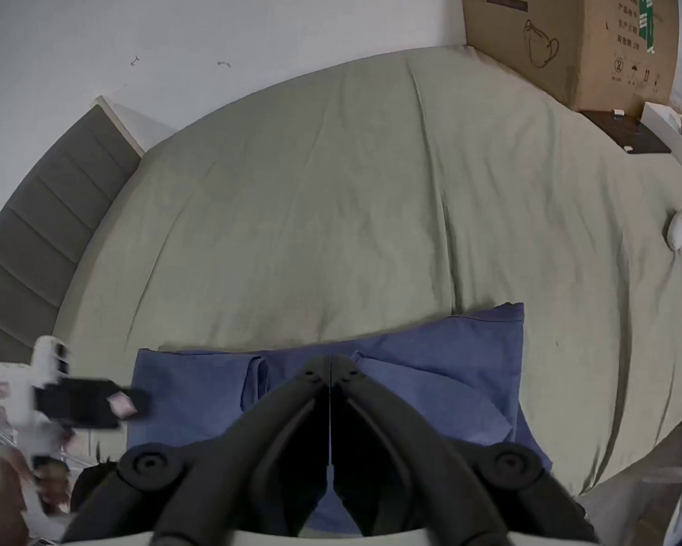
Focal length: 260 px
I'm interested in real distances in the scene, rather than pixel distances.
point (136, 332) / point (283, 327) distance: 28.1 cm.
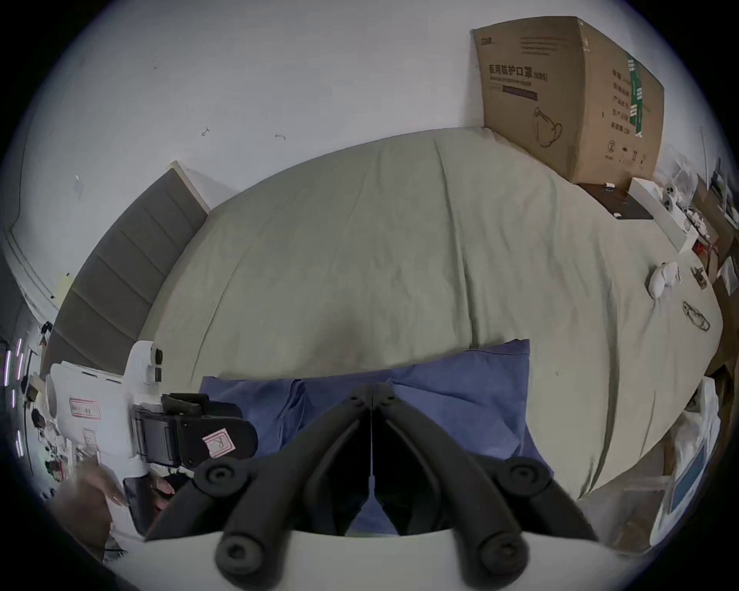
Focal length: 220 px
point (316, 241) / point (431, 112) distance: 82.9 cm.
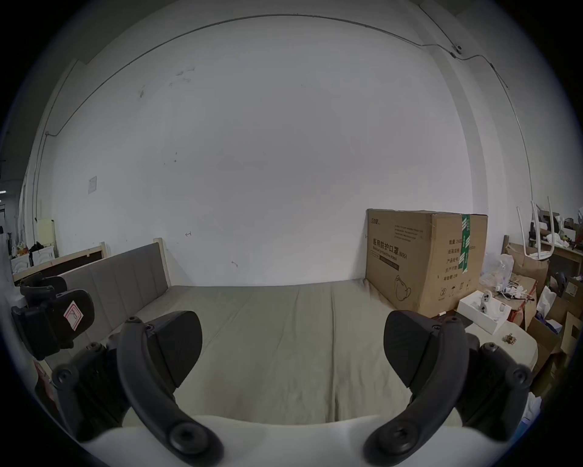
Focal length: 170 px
point (220, 177) / point (435, 173) distance: 168.5 cm.
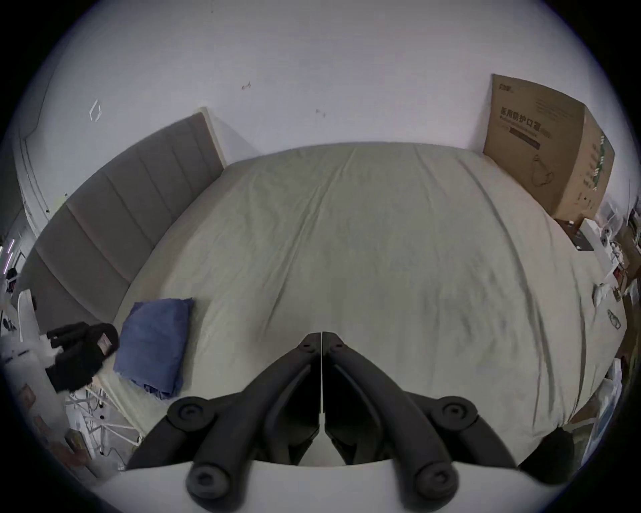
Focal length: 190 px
point (378, 105) / point (180, 339) distance: 108.4 cm.
